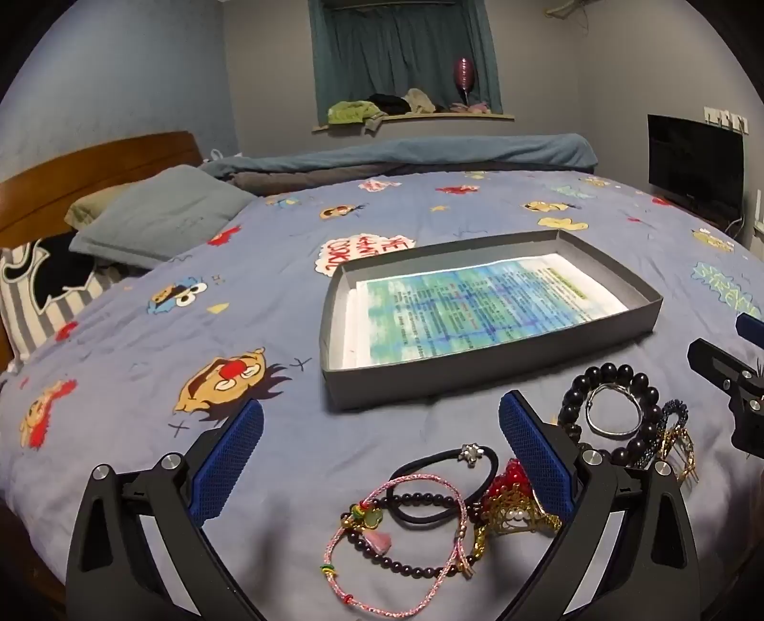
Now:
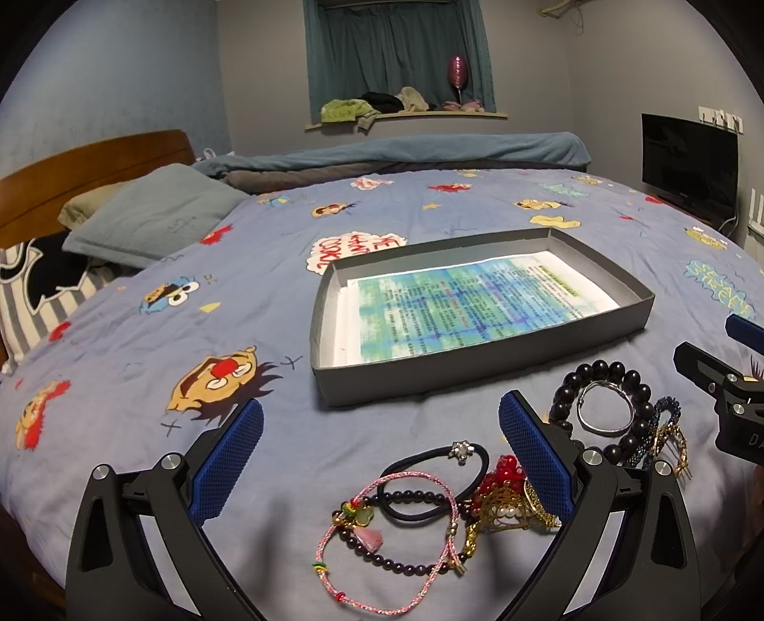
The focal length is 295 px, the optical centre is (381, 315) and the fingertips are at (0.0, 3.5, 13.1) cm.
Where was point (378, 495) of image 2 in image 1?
[387, 498]
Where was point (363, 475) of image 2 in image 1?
[371, 478]
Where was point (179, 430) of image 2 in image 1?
[187, 431]
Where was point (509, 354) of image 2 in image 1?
[518, 357]
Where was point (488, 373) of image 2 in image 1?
[497, 376]
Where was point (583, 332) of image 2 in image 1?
[592, 334]
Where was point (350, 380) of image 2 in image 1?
[359, 383]
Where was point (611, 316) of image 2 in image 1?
[619, 319]
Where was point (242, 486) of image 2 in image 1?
[250, 488]
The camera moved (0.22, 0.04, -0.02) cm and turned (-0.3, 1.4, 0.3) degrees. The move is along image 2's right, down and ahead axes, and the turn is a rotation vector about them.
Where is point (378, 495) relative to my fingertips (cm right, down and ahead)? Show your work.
Same point in image 1: (387, 498)
Lens distortion: too large to triangulate
Depth by eye ≈ 13.4 cm
Right of the camera ≈ -0.2 cm
Down from the camera ≈ 9.4 cm
From the fingertips = (right, down, depth) − fingertips = (-0.2, 9.4, 13.4) − (0.0, 3.5, 13.1) = (-0.2, 5.9, 0.3) cm
Between the fingers? no
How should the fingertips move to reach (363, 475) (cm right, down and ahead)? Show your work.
Same point in image 1: (371, 478)
Lens distortion: too large to triangulate
Depth by eye ≈ 14.6 cm
Right of the camera ≈ -1.0 cm
Down from the camera ≈ 8.8 cm
From the fingertips = (right, down, depth) − fingertips = (-1.0, 8.8, 14.6) − (0.0, 3.5, 13.1) = (-1.0, 5.3, 1.5) cm
Between the fingers? no
